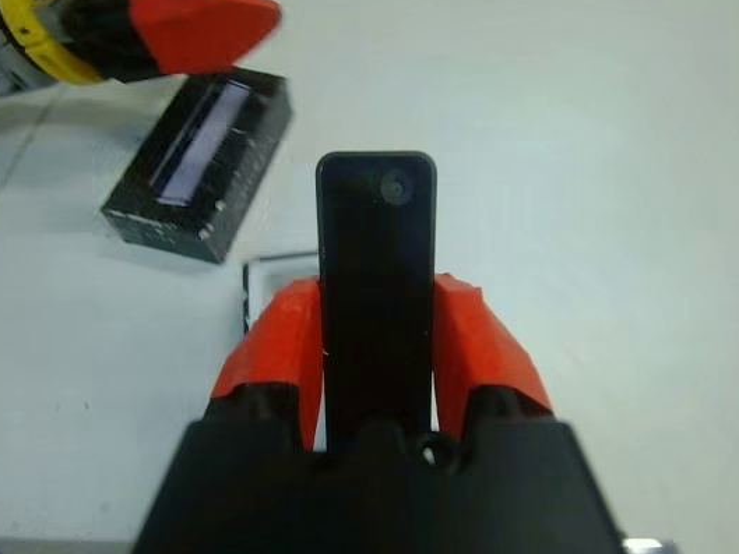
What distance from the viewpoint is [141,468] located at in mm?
167

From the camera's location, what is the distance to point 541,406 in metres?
0.07

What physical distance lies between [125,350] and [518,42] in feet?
1.09

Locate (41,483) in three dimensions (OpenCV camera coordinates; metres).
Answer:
(-0.135, 0.085, 0.162)

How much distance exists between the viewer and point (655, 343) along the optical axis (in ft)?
0.68

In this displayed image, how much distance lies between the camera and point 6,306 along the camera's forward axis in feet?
0.66

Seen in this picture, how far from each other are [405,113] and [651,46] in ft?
0.70

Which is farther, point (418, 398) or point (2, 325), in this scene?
point (2, 325)

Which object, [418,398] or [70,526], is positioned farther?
[70,526]

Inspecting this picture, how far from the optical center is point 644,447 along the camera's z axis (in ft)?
0.59

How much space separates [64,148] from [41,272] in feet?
0.28

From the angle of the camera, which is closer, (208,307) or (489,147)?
(208,307)

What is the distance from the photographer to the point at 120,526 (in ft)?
0.51

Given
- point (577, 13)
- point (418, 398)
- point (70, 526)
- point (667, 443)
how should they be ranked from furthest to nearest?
point (577, 13) → point (667, 443) → point (70, 526) → point (418, 398)

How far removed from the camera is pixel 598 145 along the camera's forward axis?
277mm

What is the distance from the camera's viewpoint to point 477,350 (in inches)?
3.20

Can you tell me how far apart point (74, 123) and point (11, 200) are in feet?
0.20

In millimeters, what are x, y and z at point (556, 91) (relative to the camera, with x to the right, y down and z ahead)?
(129, -127, 302)

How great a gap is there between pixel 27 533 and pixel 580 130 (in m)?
0.36

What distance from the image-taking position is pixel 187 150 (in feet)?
0.73

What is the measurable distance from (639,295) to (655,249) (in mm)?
35

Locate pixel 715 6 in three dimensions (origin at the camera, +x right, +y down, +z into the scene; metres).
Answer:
(0.301, -0.235, 0.374)

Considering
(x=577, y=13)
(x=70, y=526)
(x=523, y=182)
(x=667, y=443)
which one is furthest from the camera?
(x=577, y=13)
